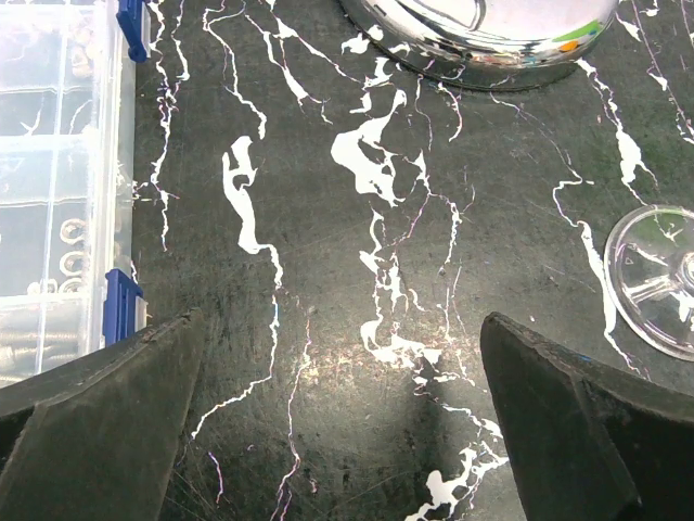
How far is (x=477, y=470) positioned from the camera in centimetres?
16.3

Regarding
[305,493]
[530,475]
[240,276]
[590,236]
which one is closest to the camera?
[530,475]

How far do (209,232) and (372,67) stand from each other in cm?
10.8

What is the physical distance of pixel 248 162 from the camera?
194 mm

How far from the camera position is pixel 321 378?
0.549 ft

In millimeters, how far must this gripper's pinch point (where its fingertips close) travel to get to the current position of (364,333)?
28

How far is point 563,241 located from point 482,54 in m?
0.09

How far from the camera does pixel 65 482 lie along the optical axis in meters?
0.08

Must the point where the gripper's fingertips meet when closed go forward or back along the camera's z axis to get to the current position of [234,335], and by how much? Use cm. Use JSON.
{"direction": "forward", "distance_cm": 2.0}

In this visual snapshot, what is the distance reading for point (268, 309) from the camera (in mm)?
174

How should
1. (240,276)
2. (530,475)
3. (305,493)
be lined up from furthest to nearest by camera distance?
(240,276) → (305,493) → (530,475)

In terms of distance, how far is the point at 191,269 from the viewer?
0.576 feet

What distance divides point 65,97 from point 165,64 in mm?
43

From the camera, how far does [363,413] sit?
16.5 cm

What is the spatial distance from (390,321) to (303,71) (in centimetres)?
12.0

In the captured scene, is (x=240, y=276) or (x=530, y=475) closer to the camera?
(x=530, y=475)

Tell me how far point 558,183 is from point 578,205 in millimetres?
13

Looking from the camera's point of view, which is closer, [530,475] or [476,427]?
[530,475]

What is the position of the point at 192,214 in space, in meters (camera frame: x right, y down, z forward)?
(-0.060, -0.018, 0.183)

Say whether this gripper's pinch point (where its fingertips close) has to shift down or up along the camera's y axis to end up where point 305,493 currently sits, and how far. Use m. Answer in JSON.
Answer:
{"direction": "down", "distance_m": 0.058}

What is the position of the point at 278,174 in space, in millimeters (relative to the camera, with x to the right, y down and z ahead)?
(-28, -35, 193)

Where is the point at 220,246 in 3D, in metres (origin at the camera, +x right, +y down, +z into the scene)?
(-0.048, -0.005, 0.180)

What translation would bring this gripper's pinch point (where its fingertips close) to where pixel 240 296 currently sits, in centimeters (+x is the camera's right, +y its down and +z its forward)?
(-3.8, -0.6, 2.5)

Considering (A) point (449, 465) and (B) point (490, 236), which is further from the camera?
(B) point (490, 236)

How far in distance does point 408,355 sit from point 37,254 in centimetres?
13.8

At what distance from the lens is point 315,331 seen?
0.17 metres

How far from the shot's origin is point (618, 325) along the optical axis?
18.8 centimetres
